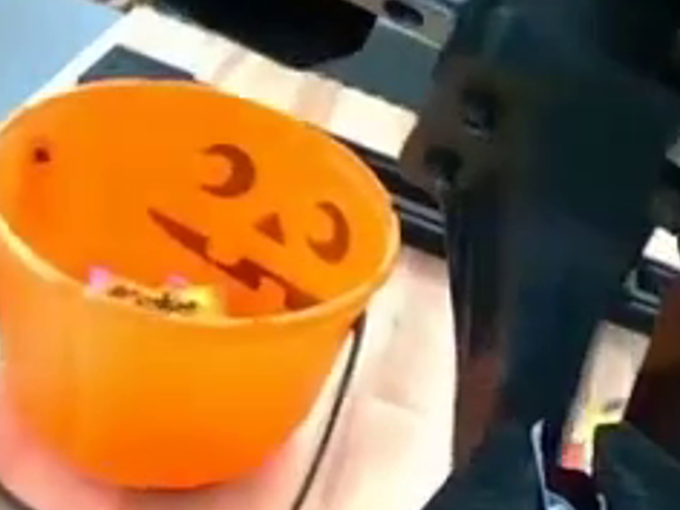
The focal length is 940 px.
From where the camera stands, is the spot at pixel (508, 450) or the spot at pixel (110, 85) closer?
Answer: spot at pixel (508, 450)
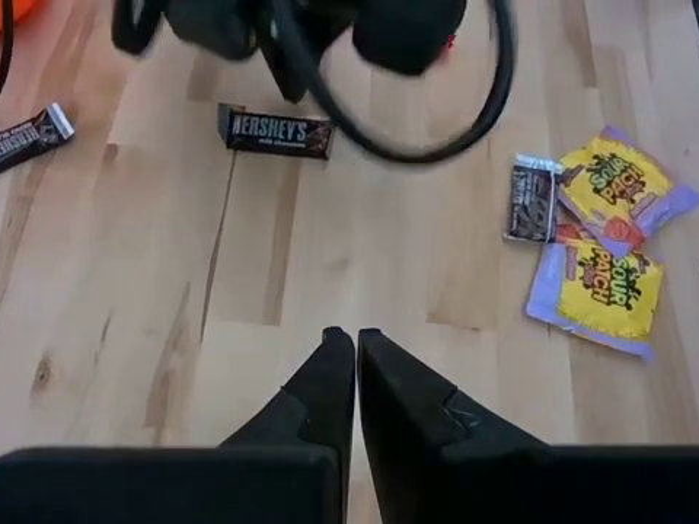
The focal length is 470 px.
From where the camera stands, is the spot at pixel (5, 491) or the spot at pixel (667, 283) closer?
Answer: spot at pixel (5, 491)
